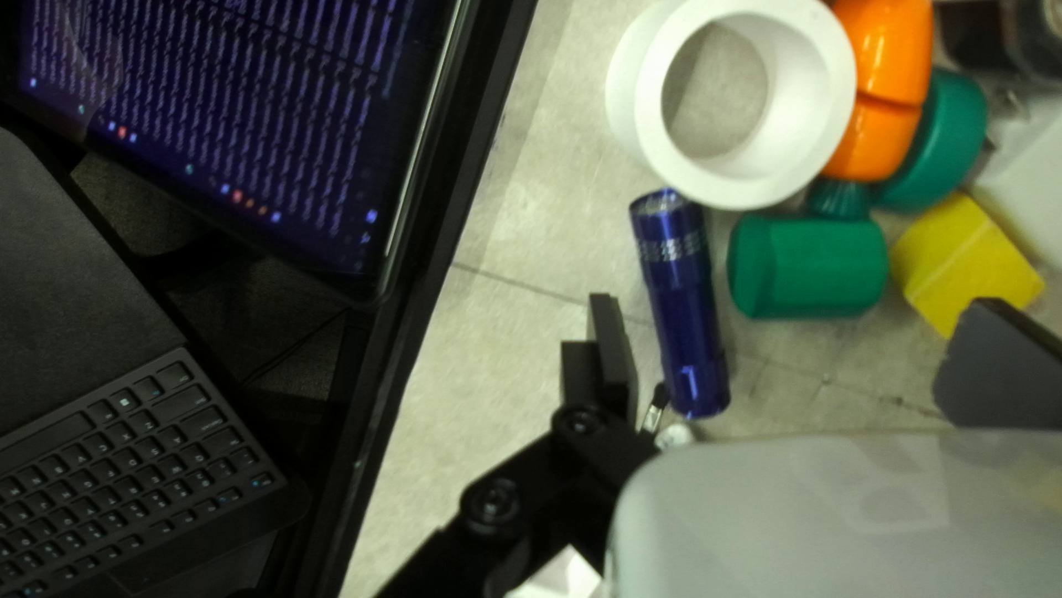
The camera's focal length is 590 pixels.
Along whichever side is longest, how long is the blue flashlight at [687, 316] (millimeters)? 90 mm
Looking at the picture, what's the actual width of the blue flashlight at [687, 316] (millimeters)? 22 mm
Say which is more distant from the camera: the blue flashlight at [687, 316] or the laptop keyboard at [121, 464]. The laptop keyboard
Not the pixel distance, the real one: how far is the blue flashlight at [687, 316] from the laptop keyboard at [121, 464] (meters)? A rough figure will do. 0.43 m
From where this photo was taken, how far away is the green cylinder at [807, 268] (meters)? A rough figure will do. 0.20 m
